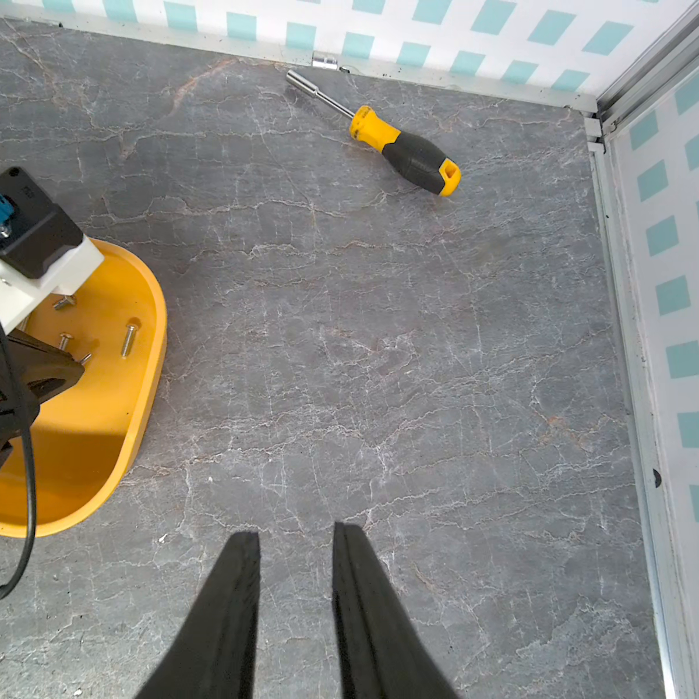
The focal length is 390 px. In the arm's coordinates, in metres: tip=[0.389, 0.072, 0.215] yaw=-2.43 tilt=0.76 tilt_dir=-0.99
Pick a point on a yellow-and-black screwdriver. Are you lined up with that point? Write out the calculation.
Yellow-and-black screwdriver: at (419, 161)
Going straight down, the gripper lands at: (264, 496)
Offset right in the picture ≈ 0.128 m
Offset up in the picture ≈ 0.263 m
Picture right, in the arm's axes = (cos(yaw), sin(yaw)) = (cos(-2.43), sin(-2.43)) = (-0.757, -0.653)
Picture up, in the arm's axes = (-sin(yaw), cos(yaw)) = (0.653, -0.757)
Move = offset right × picture right + offset up × picture up = 0.128 × (-0.757, -0.653) + 0.263 × (0.653, -0.757) = (0.075, -0.283) m
Goal = tip + move = (0.389, 0.072) + (0.075, -0.283) = (0.464, -0.211) m
Length of the move = √(0.075² + (-0.283)²) = 0.293 m
Lined up (within 0.02 m)? 0.293 ≥ 0.02, so no
